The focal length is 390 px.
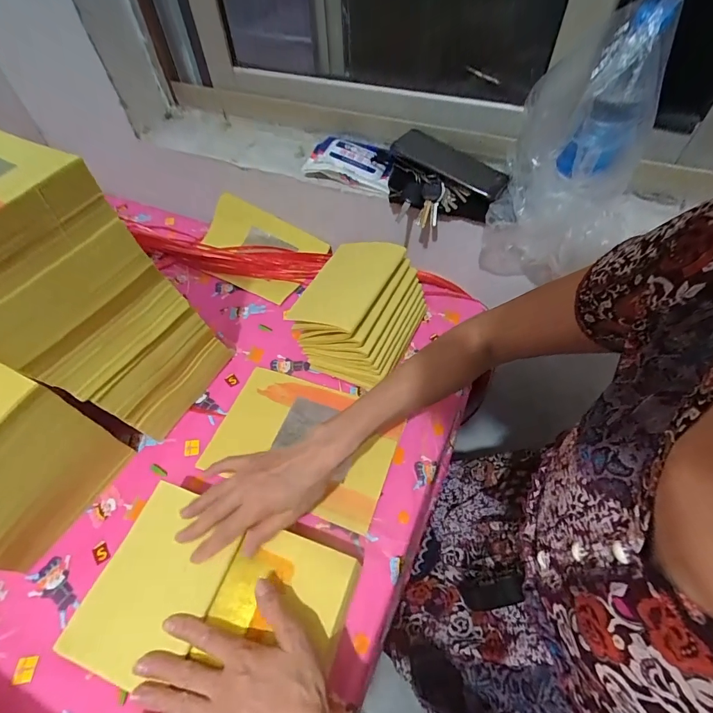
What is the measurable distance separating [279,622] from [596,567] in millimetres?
251

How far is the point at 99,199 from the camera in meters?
0.344

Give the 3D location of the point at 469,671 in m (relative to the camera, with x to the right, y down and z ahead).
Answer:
(0.131, 0.366, 0.450)

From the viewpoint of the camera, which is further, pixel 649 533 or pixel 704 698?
pixel 649 533

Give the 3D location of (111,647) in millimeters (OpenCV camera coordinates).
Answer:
(-222, 263, 349)

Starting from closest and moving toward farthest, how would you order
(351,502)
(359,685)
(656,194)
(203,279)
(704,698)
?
(704,698), (359,685), (351,502), (656,194), (203,279)

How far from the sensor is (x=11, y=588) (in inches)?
16.49

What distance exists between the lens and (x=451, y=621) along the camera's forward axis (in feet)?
1.624

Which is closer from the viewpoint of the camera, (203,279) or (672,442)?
(672,442)

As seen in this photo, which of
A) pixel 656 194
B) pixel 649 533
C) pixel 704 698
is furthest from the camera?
pixel 656 194

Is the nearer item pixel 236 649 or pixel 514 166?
pixel 236 649

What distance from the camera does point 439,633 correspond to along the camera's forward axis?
1.669 ft

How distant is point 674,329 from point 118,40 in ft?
3.206

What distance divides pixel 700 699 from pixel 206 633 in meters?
0.345

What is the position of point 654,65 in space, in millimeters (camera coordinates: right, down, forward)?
(290, -284, 376)

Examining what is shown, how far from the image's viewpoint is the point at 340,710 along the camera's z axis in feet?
1.144

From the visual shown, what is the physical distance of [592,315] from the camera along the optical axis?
30.7 cm

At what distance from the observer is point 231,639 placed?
1.092ft

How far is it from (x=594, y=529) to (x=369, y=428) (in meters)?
0.204

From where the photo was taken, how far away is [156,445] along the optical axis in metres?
0.510

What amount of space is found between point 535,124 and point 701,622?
51.0 centimetres

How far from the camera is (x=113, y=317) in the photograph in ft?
1.360

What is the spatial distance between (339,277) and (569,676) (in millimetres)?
466
